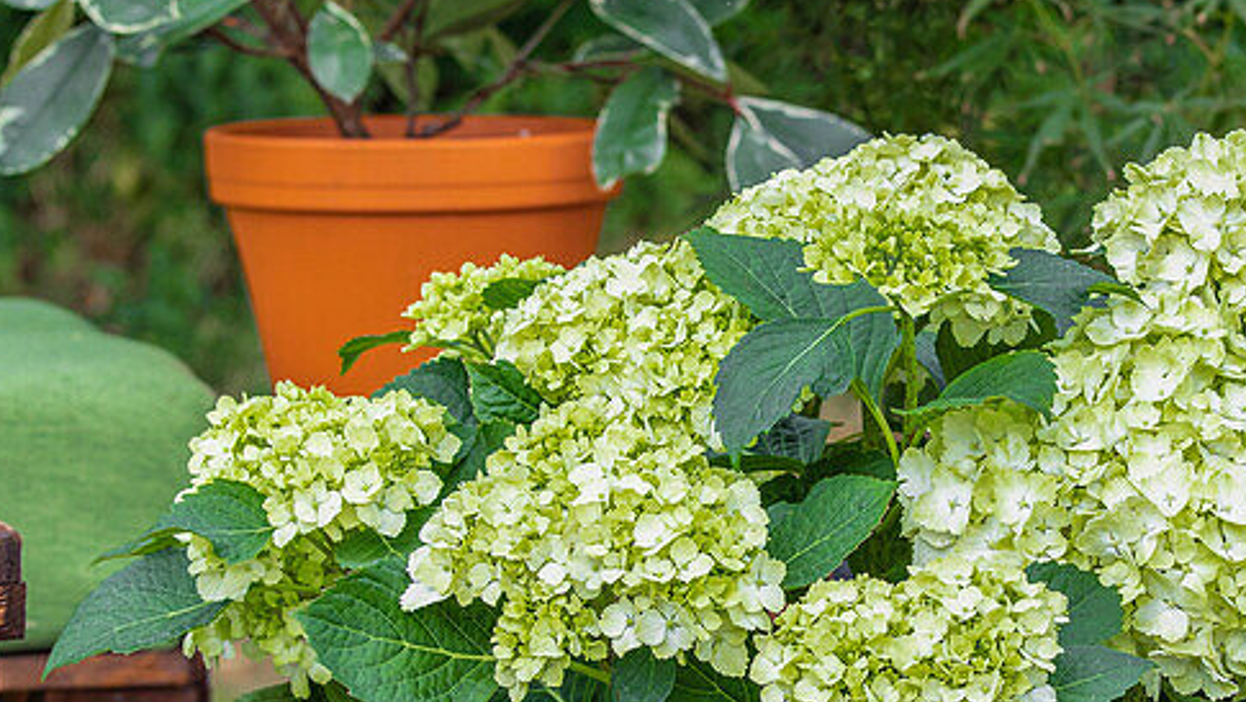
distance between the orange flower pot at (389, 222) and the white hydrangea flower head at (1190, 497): 3 feet
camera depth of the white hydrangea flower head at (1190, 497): 6 feet
